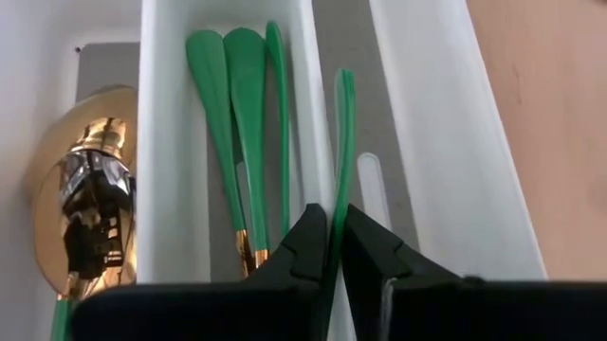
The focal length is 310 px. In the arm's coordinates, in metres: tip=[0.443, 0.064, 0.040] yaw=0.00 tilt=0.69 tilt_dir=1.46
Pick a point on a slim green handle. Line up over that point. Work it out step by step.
Slim green handle: pixel (338, 216)
Where the gripper would land: (319, 235)
Error right in the image ≈ -0.001 m
Error up in the image ≈ -0.001 m
Image right, in the arm's axes = (cos(yaw), sin(yaw)) = (cos(0.00), sin(0.00)) = (1.000, 0.000)
Image up, in the arm's axes = (-sin(yaw), cos(yaw)) = (0.000, 1.000)
Move = error right × image right + error up × image up = -0.001 × (1.000, 0.000) + (-0.001) × (0.000, 1.000) = (-0.001, -0.001) m
New position = tip + move = (0.443, 0.064) + (-0.001, -0.001) = (0.442, 0.063) m
Distance to move = √((-0.001)² + (-0.001)²) = 0.001 m
Lined up to begin with (within 0.02 m)? 0.001 < 0.02, so yes
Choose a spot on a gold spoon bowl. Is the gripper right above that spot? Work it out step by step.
Gold spoon bowl: pixel (85, 198)
Where the gripper would land: (319, 235)
Error right in the image ≈ -0.091 m
Error up in the image ≈ 0.009 m
Image right, in the arm's axes = (cos(yaw), sin(yaw)) = (cos(0.00), sin(0.00)) = (1.000, 0.000)
Image up, in the arm's axes = (-sin(yaw), cos(yaw)) = (0.000, 1.000)
Move = error right × image right + error up × image up = -0.091 × (1.000, 0.000) + 0.009 × (0.000, 1.000) = (-0.091, 0.009) m
New position = tip + move = (0.443, 0.064) + (-0.091, 0.009) = (0.352, 0.073) m
Distance to move = √((-0.091)² + 0.009²) = 0.091 m
Lined up (within 0.02 m)? 0.091 ≥ 0.02, so no
